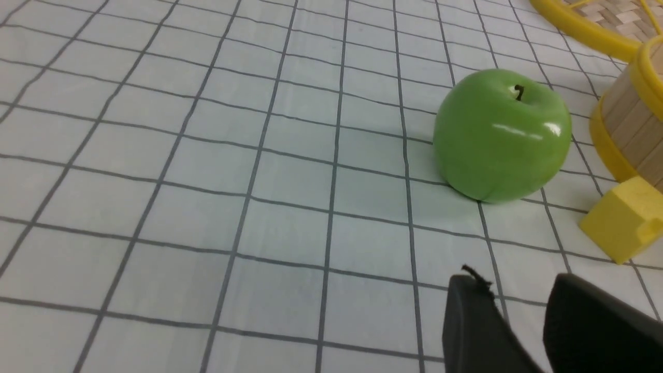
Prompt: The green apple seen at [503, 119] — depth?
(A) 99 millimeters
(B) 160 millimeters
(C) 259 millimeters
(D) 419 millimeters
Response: C

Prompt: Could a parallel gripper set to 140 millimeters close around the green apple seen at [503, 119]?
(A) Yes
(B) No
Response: A

